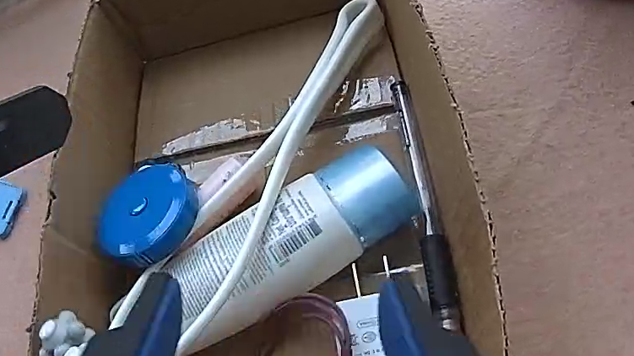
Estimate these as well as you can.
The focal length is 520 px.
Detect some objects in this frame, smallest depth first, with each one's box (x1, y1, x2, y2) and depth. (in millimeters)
- black pen: [392, 81, 463, 332]; 202 mm
- blue round lid: [315, 146, 420, 248]; 209 mm
- blue round lid: [97, 164, 199, 268]; 229 mm

